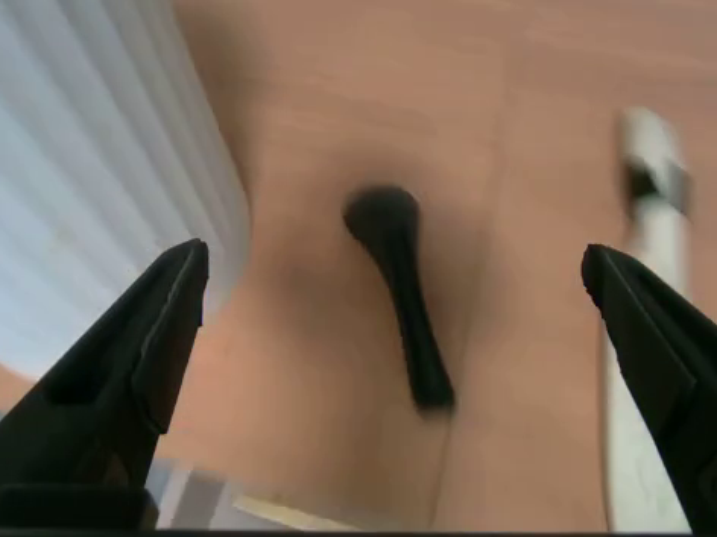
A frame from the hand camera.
Q: What's the z-distance of the black spoon seen at (400,307) from the camera? No need to be exact.
A: 27 cm
Q: what is distance of the point at (301,135) to the camera
No need to be exact.
A: 36 cm
Q: Please report the distance between the lens and the point at (2,316). No need to be exact.
A: 20 cm
Q: I need the actual distance from the point at (342,223) to the black spoon seen at (400,307), not the on-screen one. No need to be exact.
A: 8 cm
Q: Looking at this photo, would you say the point at (240,249) is nearer to the camera than the point at (245,466)? (yes/no)
A: no
Q: What depth does the camera see the point at (342,223) at? No need to be exact.
A: 32 cm
Q: How far apart are the point at (301,135) and the point at (18,246) in real space, point to point? No need to be exact.
A: 23 cm
Q: Between the point at (18,246) and the point at (427,477), what's closest to the camera?
A: the point at (18,246)
